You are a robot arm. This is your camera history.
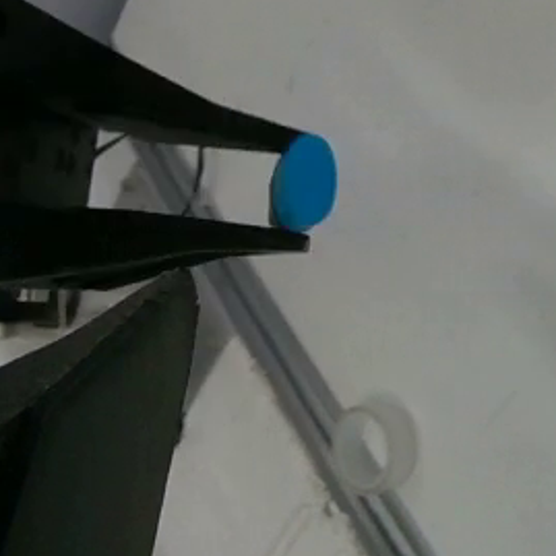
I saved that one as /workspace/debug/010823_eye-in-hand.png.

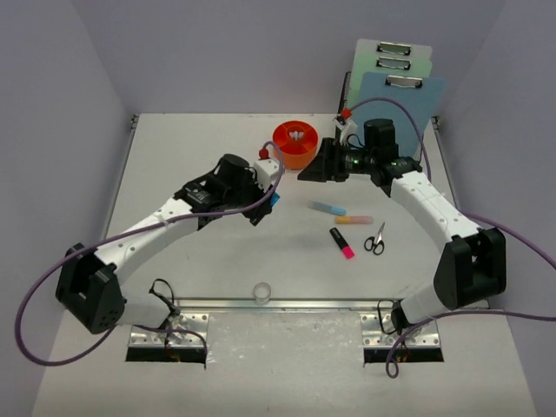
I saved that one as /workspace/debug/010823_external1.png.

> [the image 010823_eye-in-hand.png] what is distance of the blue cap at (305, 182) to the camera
Roughly 9.9 inches.
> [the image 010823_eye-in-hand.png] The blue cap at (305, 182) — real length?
around 1.3 inches
